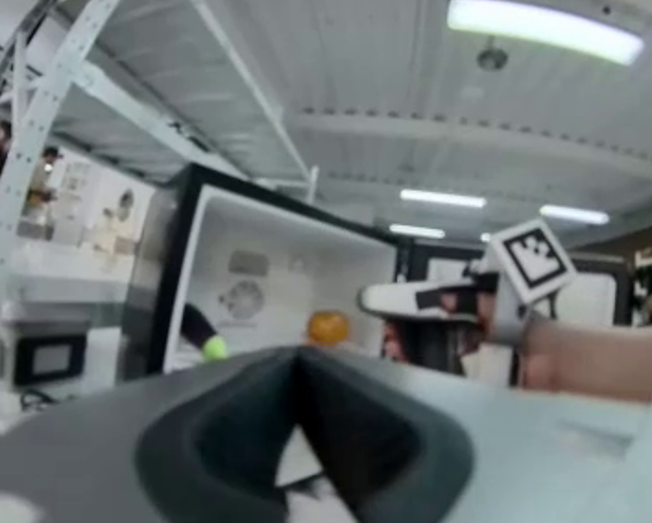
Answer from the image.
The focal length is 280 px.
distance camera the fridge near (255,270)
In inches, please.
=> That's 22 in.
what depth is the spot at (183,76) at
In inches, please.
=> Roughly 35 in from the viewpoint.
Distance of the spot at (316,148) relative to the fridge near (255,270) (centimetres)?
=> roughly 349 cm
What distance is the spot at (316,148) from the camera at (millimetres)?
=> Estimated at 3663 mm.
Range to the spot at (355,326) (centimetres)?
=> Its depth is about 56 cm.
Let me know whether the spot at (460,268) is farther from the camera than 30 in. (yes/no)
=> No
